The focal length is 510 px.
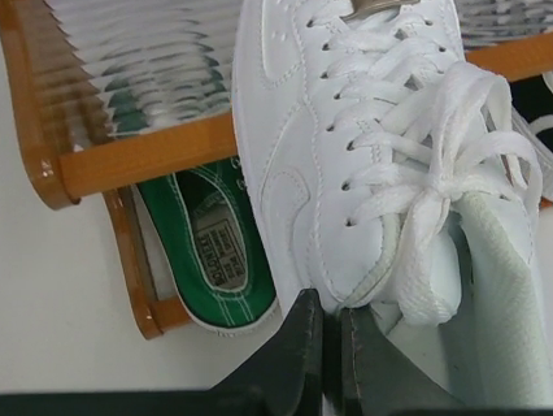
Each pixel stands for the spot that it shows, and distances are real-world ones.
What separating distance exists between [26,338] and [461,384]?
1.085 ft

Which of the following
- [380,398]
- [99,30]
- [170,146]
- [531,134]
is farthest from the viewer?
[531,134]

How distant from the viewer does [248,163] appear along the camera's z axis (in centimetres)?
16.6

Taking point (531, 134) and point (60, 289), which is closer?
point (531, 134)

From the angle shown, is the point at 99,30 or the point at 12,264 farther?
the point at 12,264

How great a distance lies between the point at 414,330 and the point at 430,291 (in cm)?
1.6

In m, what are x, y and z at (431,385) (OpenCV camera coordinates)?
(0.022, 0.026, 0.070)

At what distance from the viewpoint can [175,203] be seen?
0.32m

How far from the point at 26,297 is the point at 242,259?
0.19 m

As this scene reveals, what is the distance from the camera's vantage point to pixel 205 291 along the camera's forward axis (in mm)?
289

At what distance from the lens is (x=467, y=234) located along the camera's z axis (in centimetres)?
12.2

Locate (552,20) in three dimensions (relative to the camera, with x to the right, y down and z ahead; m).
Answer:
(0.193, -0.132, 0.343)

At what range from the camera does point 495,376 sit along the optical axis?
12.8cm

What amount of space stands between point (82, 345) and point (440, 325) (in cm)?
30.5

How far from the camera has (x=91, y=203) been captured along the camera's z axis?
0.41 m

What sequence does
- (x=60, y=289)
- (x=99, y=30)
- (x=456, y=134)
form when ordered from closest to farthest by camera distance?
(x=456, y=134) < (x=99, y=30) < (x=60, y=289)

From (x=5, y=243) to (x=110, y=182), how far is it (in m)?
0.20

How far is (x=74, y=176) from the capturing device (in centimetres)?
24.1

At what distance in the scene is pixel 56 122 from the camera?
0.829 ft

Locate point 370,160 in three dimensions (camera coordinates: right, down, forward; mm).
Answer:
(25, -12, 132)

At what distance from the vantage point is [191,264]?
299 millimetres

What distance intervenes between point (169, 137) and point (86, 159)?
3.9 cm
